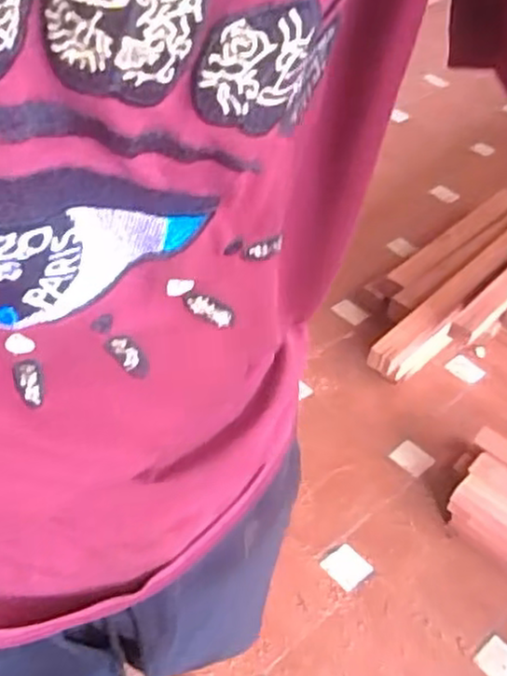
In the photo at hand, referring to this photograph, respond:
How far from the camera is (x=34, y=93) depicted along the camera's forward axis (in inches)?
6.42

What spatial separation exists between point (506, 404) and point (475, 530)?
1.324ft

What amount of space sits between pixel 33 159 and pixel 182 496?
250 millimetres

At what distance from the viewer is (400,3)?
196 mm

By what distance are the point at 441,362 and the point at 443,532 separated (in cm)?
48.3

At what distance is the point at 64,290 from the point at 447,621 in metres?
1.247

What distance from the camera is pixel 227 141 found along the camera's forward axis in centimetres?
18.2

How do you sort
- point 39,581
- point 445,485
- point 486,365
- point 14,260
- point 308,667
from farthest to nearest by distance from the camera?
point 486,365, point 445,485, point 308,667, point 39,581, point 14,260

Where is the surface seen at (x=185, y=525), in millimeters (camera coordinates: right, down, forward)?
(-39, 110, 398)

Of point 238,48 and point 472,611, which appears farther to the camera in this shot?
point 472,611

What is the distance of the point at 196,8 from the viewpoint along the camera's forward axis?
15.4 centimetres

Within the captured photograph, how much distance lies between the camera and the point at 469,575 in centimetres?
131.8

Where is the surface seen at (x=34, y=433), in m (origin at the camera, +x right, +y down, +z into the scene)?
(-0.087, 0.038, 0.269)

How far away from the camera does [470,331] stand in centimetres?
153.0

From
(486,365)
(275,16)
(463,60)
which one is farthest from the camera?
(486,365)

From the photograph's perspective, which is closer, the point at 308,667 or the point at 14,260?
the point at 14,260

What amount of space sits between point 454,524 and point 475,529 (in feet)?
0.128

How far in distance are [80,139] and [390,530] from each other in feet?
4.376

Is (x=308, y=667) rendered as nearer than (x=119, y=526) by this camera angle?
No

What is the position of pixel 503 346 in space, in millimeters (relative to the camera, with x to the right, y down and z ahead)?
(589, 27, 1726)

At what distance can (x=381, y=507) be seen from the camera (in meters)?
1.443

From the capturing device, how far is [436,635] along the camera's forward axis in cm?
124.0

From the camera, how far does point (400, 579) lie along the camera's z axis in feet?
4.278
